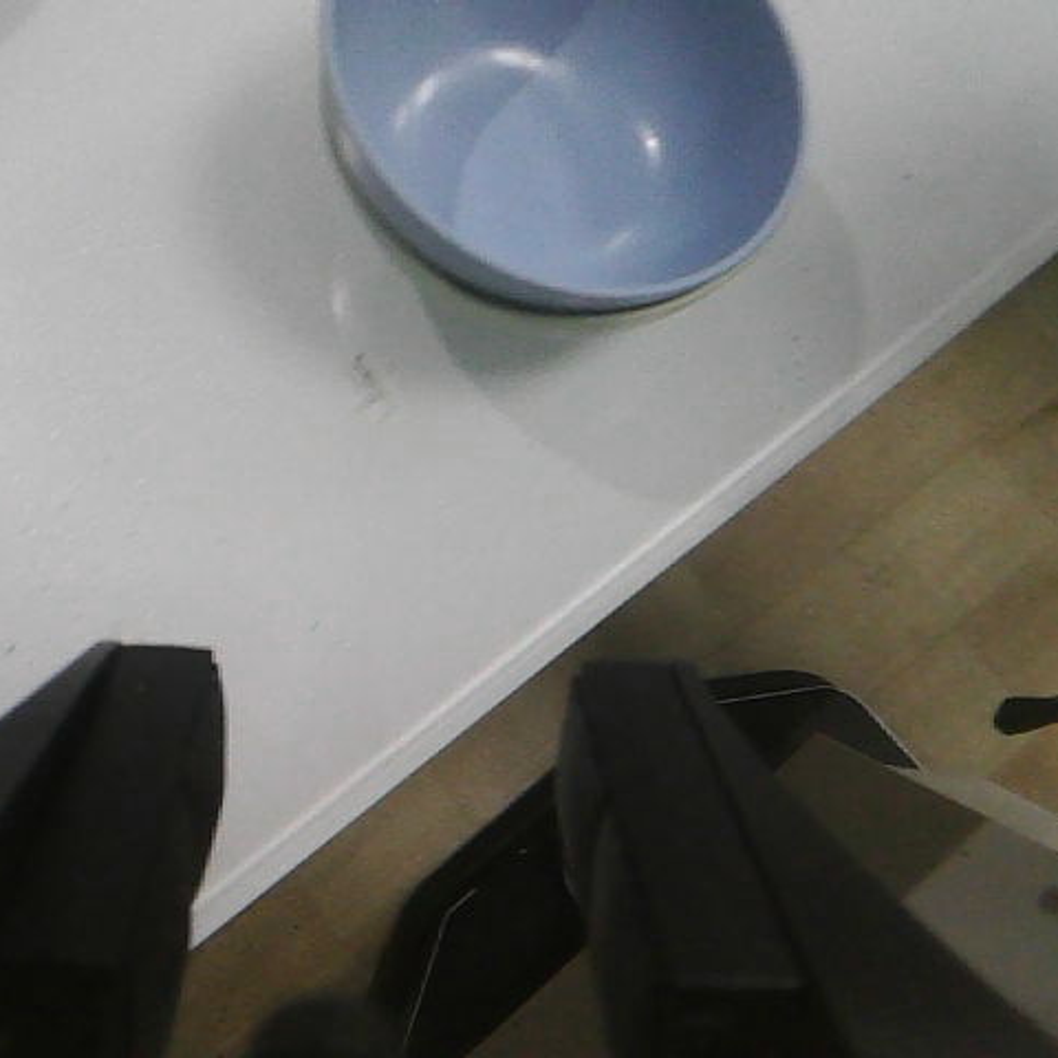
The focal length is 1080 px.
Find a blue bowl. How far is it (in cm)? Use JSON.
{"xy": [583, 155], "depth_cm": 34.5}
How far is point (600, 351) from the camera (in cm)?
34.2
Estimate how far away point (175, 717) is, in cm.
10.2
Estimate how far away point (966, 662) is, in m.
1.149
